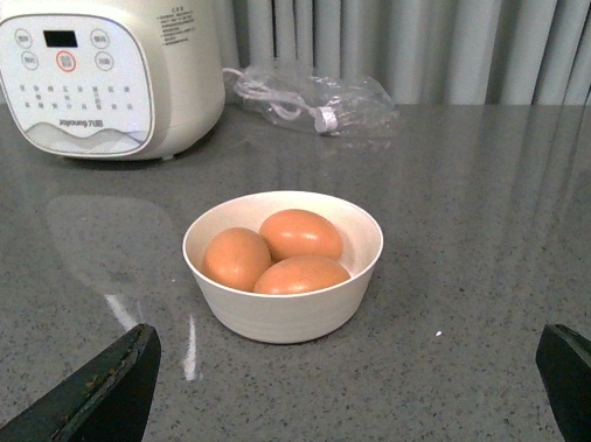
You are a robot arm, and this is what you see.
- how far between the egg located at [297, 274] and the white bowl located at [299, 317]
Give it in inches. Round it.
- 1 in
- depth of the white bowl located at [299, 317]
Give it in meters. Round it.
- 0.24 m
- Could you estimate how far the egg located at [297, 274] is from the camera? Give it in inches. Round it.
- 10 in
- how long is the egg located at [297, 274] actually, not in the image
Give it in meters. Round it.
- 0.05 m
